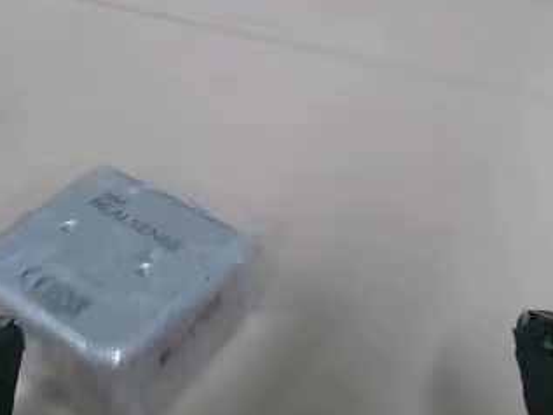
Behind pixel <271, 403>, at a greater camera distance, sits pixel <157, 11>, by 117 mm.
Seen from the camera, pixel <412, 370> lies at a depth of 133 mm.
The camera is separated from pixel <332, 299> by 146 mm.
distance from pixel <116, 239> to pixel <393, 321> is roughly 58 mm
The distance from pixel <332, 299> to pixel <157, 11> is 140 mm.
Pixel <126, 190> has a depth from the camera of 136 mm.
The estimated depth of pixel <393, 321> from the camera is 142 mm.
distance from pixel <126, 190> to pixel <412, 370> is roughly 65 mm
